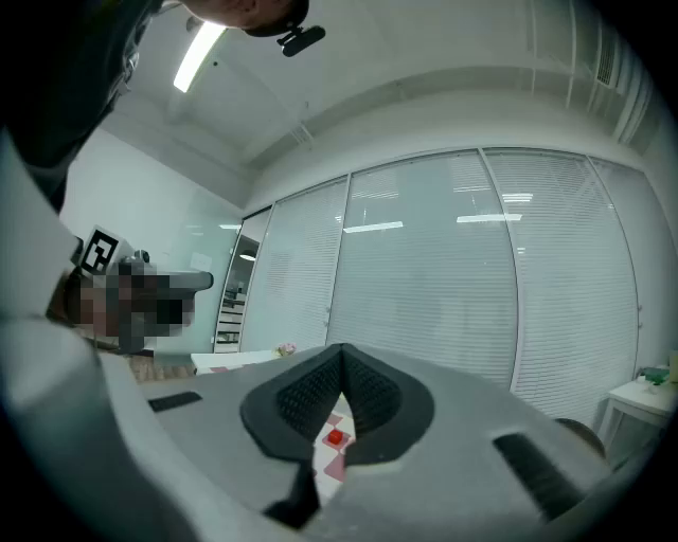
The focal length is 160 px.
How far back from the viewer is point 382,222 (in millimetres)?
1054

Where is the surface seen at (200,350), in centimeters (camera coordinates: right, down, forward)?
(-206.8, 124.2, 176.0)

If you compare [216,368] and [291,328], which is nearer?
[216,368]

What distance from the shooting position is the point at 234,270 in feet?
7.675

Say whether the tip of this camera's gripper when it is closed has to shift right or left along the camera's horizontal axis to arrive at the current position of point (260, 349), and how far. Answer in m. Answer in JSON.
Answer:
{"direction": "left", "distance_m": 0.769}

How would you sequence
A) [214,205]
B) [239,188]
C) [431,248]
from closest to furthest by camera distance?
[431,248] < [214,205] < [239,188]

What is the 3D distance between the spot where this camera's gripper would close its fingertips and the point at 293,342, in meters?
1.247

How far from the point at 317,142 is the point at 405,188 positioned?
5.227 ft

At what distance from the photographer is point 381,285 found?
3.114 ft

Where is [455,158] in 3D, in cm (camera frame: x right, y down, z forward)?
(83.1, -79.2, 87.4)

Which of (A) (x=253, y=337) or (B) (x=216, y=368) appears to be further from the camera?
(A) (x=253, y=337)

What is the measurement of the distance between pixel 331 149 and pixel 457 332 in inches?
81.46

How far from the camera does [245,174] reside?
235.1 centimetres

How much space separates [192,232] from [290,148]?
6.403ft

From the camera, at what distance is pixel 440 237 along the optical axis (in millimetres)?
836

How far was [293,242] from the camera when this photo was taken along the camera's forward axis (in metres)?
1.479

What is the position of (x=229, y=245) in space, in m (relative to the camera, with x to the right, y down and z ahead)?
(-1.744, -0.353, 2.212)

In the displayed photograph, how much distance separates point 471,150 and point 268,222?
212.1cm

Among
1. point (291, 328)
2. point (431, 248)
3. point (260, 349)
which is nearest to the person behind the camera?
point (431, 248)

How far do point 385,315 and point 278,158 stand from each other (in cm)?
292.2

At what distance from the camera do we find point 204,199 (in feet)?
5.931

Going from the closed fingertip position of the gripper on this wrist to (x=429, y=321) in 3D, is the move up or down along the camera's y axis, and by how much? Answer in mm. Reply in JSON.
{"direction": "down", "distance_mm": 232}

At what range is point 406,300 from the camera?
0.852 m

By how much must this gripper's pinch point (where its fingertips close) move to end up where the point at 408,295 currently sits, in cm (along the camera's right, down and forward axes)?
(39.1, 10.8, 74.6)

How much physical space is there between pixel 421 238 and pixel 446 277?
0.276 metres

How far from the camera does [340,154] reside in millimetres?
1501

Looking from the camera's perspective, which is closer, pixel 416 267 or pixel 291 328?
pixel 416 267
